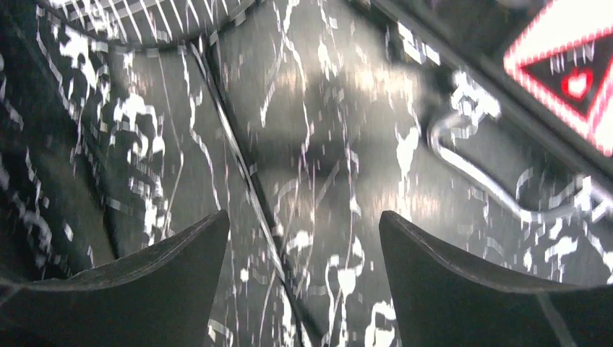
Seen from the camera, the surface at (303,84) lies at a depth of 20.5 centimeters.
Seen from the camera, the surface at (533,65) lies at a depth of 17.6 centimeters.
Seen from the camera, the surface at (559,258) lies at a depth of 22.6 centimeters.
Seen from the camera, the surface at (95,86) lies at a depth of 21.3 centimeters.
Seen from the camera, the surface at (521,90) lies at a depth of 16.1 centimeters.
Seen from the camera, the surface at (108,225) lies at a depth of 24.0 centimeters.
